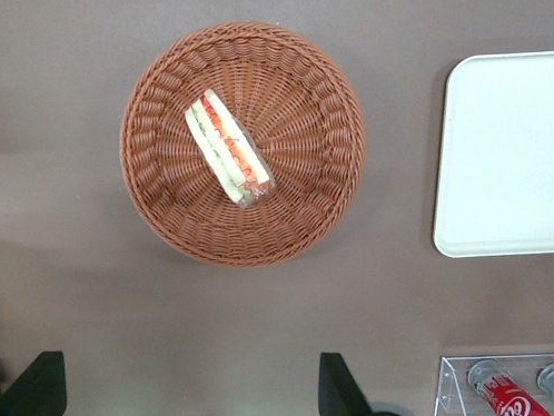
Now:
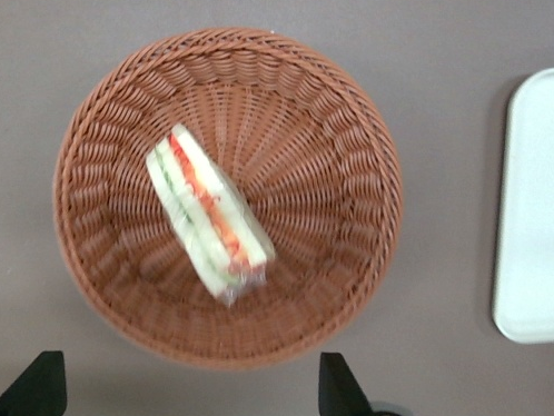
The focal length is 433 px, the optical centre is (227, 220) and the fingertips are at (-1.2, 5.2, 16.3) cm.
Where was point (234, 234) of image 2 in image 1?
[248, 163]
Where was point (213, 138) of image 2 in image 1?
[232, 100]
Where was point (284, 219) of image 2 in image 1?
[282, 161]
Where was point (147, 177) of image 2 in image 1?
[185, 127]
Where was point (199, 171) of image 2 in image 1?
[224, 122]
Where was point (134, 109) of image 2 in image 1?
[177, 77]
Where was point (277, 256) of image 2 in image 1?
[276, 187]
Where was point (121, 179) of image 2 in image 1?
[165, 129]
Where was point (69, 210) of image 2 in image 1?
[130, 149]
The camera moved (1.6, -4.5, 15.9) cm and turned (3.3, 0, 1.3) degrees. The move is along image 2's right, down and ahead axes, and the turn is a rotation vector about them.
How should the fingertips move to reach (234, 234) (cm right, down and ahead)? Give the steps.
In image 1: (248, 163)
Lens distortion: small
With the camera's turn undone = (248, 163) rotated by (-3.3, 0, -1.3) degrees = (247, 188)
Disparity in y = 188 - 234 = -46 px
Pixels from centre = 188 - 220 = -32 px
Depth = (focal length * move down - pixels from centre * move ahead) / disparity = (433 * (-4.5) - (-32) * 15.9) / (-46) = (-1948.5 - (-508.8)) / (-46) = -1439.7 / (-46) = 31.3 cm
Right of the camera = (x - centre x) * depth / focal length = (234 - 227) * 31.3 / 433 = 0.5 cm
Down from the camera = (y - centre y) * depth / focal length = (234 - 220) * 31.3 / 433 = 1.0 cm
Offset = (right, down, depth) - fingertips = (0.5, 1.0, 31.3) - (-1.2, 5.2, 16.3) = (1.7, -4.2, 15.0) cm
Between the fingers? no
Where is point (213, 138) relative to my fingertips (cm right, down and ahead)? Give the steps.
In image 1: (232, 100)
Lens distortion: small
With the camera's turn undone = (232, 100) rotated by (-3.3, 0, -1.3) degrees = (230, 126)
Disparity in x = 230 - 213 = 17 px
Pixels from centre = 230 - 227 = 3 px
Depth = (focal length * move right - pixels from centre * move ahead) / disparity = (433 * 1.6 - 3 * 15.9) / 17 = (692.8 - 47.7) / 17 = 645.1 / 17 = 37.9 cm
Right of the camera = (x - centre x) * depth / focal length = (213 - 227) * 37.9 / 433 = -1.2 cm
Down from the camera = (y - centre y) * depth / focal length = (138 - 220) * 37.9 / 433 = -7.2 cm
Offset = (right, down, depth) - fingertips = (-1.2, -7.2, 37.9) - (-1.2, 5.2, 16.3) = (0.0, -12.4, 21.6) cm
Between the fingers? no
